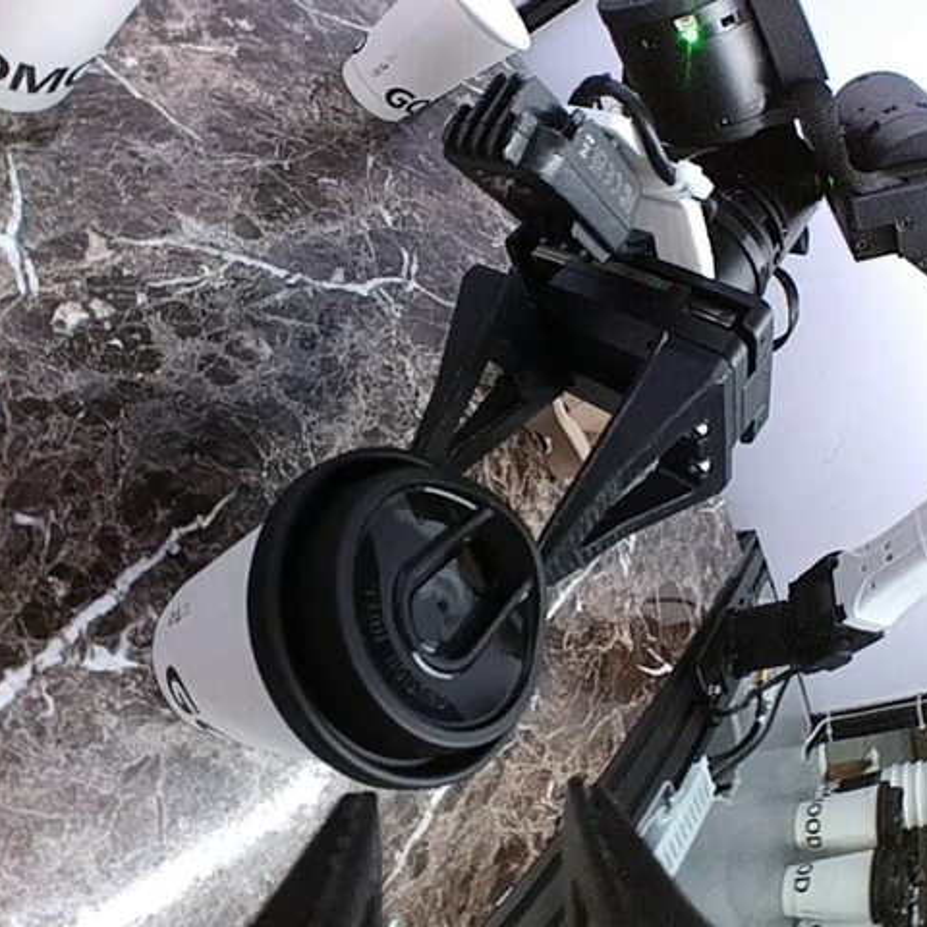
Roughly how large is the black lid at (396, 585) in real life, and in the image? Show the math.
Real span: about 7.9 cm
Edges: (396, 452), (396, 786)
Span in pixels = 786 - 452 = 334 px
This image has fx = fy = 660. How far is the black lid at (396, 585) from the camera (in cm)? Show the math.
Distance = focal length * real span / span in pixels = 660 * 7.9 / 334 = 15.6 cm
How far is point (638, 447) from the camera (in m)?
0.182
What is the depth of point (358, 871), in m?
0.076
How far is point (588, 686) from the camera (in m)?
0.405
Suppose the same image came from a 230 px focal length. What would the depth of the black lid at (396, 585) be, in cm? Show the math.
Distance = focal length * real span / span in pixels = 230 * 7.9 / 334 = 5.4 cm
